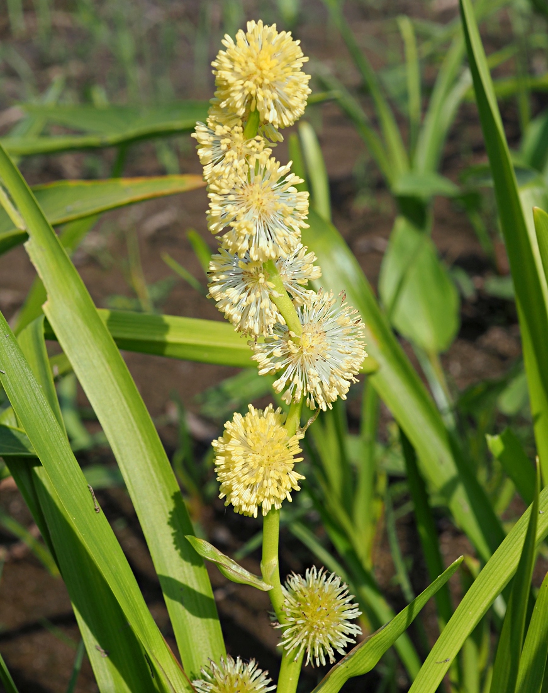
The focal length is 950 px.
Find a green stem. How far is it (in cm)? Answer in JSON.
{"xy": [272, 561], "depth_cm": 13.4}
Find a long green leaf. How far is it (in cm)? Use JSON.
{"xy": [408, 393], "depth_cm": 20.0}
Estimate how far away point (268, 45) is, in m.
0.123
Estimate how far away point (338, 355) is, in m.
0.130
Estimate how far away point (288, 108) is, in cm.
12.5
